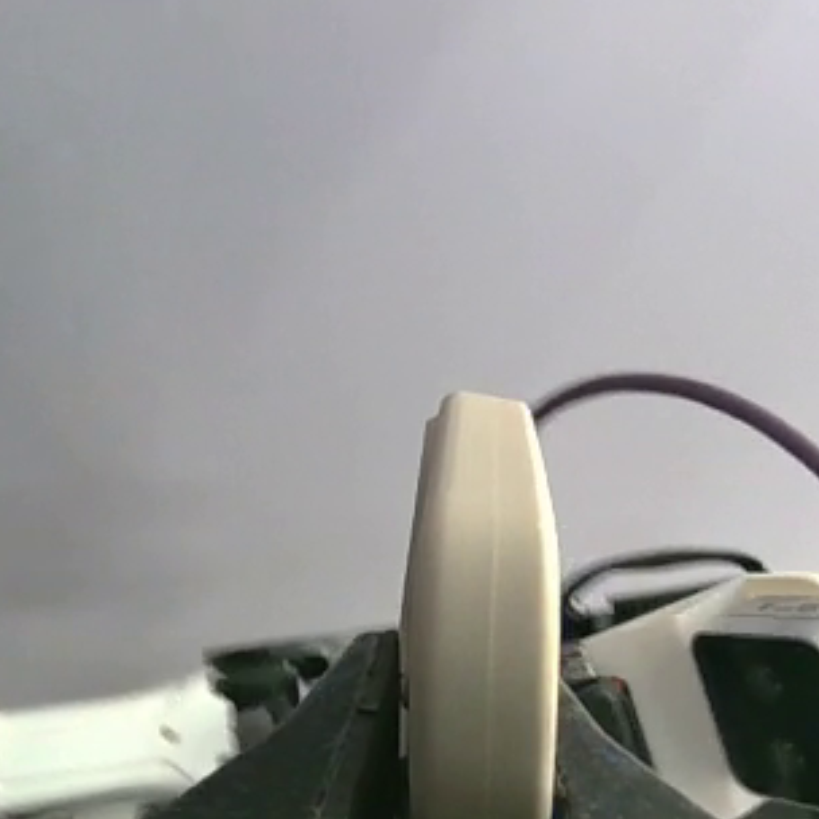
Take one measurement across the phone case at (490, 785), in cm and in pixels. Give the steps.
Real size ≈ 1.2 cm
Edges: (407, 782), (552, 788)
Size in the image = √((552 - 407)² + (788 - 782)²) = 145 px
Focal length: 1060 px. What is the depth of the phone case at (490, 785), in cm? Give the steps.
Depth = focal length · real size / size in the image = 1060 · 1.2 / 145 = 8.8 cm
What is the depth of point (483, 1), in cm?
58.3
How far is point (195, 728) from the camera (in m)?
0.563
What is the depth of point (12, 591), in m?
0.766
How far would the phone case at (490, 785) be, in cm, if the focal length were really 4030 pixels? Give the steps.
Depth = focal length · real size / size in the image = 4030 · 1.2 / 145 = 33.4 cm
